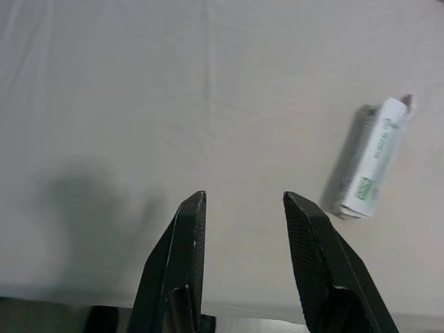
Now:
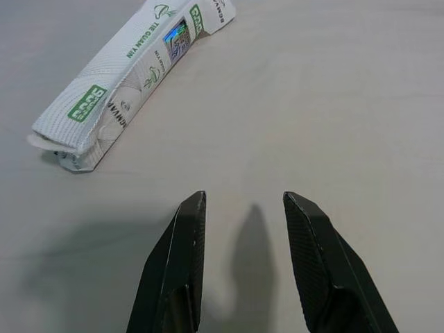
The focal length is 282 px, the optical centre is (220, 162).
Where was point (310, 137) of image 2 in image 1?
out of view
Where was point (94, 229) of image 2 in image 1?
hidden
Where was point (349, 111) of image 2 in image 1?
out of view
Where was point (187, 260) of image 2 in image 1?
on the gripper
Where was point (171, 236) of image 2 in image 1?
on the gripper
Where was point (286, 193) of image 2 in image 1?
on the gripper
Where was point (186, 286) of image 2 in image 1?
on the gripper
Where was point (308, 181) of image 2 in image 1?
out of view
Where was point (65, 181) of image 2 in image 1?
hidden
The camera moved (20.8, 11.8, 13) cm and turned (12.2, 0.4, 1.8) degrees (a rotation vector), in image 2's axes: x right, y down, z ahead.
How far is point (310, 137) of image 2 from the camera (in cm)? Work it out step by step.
In image 1: out of view, so can't triangulate
Depth ≈ 16.5 cm
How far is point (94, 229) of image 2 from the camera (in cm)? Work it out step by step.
In image 1: hidden, so can't triangulate
Depth ≈ 14.6 cm
